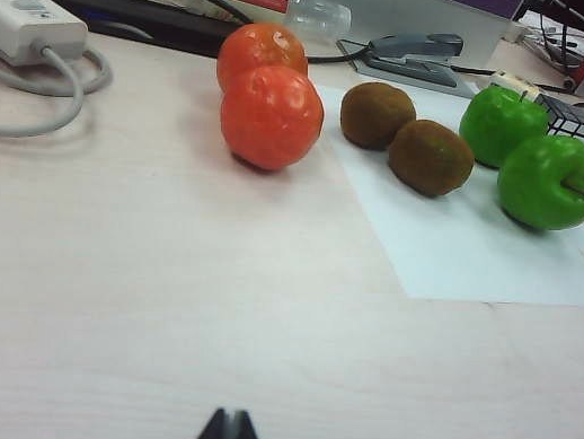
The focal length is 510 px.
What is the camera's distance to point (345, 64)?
62.8cm

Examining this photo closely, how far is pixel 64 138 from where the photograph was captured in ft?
1.12

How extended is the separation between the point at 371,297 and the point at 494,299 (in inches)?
3.97

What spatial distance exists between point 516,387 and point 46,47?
38.6cm

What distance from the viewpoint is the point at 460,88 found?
0.69 metres

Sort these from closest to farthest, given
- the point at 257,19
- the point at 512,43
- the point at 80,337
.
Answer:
the point at 80,337, the point at 257,19, the point at 512,43

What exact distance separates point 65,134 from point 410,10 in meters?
0.52

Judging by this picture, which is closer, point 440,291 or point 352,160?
point 440,291

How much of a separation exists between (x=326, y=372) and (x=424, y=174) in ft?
0.72

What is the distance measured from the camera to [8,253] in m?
0.26

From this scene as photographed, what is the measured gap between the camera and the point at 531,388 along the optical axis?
1.020 feet

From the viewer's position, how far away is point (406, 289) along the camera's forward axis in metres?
0.34

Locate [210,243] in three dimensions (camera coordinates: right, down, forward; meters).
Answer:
(-0.050, 0.015, 0.314)

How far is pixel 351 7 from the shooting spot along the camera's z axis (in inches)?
26.52

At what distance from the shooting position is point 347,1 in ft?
2.19

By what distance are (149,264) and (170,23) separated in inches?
12.79

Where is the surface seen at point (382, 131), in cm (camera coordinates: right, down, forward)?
(8.2, -8.0, 46.4)

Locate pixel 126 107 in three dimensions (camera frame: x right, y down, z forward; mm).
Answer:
(-129, -87, 397)

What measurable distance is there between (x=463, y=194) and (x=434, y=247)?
0.341ft

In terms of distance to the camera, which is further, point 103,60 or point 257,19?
point 257,19

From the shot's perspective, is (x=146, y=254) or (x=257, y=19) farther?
(x=257, y=19)

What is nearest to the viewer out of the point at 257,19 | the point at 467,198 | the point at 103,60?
the point at 103,60

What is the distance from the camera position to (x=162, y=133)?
38.6 centimetres
